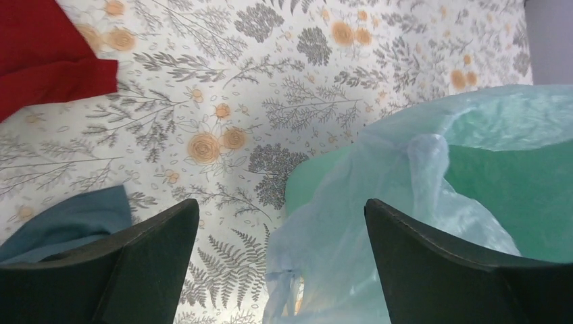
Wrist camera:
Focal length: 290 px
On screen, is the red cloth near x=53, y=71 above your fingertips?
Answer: yes
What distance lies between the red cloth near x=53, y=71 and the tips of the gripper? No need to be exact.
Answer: roughly 29 cm
